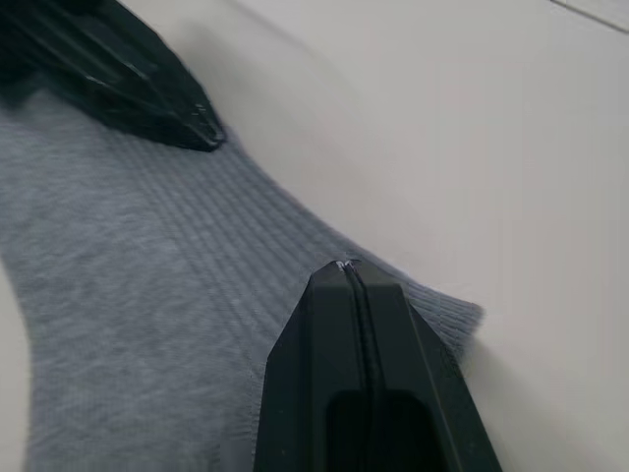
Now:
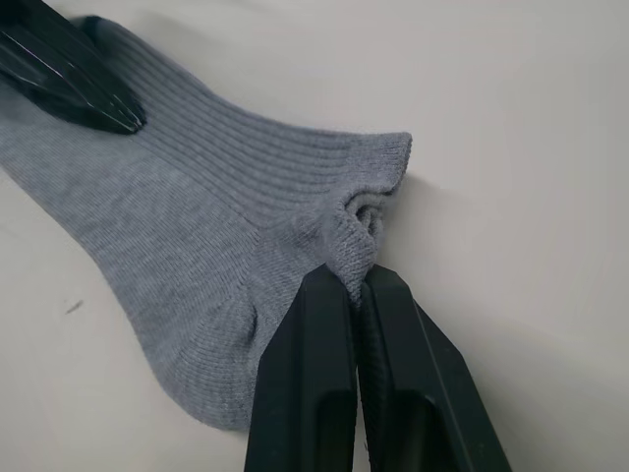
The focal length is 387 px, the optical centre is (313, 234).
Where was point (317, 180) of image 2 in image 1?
hidden
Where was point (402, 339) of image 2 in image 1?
on the gripper
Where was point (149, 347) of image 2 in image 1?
out of view
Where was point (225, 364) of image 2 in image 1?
out of view
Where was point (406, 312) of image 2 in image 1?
on the gripper
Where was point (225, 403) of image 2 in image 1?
out of view
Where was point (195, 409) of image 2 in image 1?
out of view
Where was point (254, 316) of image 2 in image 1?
out of view
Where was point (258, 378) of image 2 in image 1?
on the gripper
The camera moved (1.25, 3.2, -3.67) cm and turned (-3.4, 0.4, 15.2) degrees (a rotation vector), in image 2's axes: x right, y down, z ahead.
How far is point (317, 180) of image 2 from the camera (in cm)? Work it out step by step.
Same point in image 1: hidden, so can't triangulate
Depth by eye ≈ 11.8 cm
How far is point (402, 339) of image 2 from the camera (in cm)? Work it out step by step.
Same point in image 1: it moves with the camera, so can't triangulate
Depth by eye ≈ 6.4 cm
